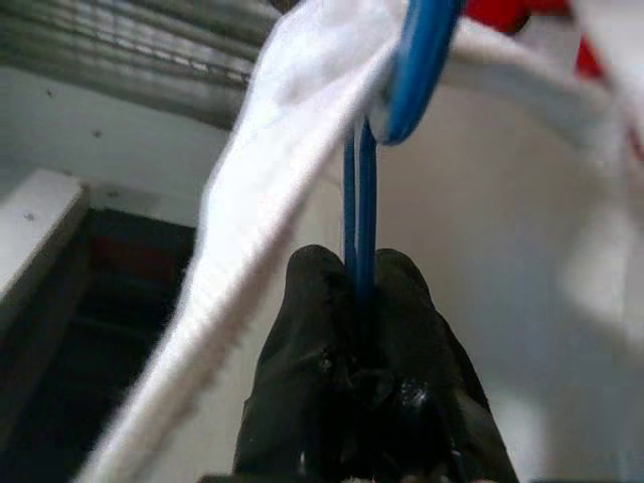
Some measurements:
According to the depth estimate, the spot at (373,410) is 6.1cm from the camera.
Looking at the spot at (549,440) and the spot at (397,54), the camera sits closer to the spot at (397,54).
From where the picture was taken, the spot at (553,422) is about 12.0cm away.
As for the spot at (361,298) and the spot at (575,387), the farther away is the spot at (575,387).
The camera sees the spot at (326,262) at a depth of 7.8cm.
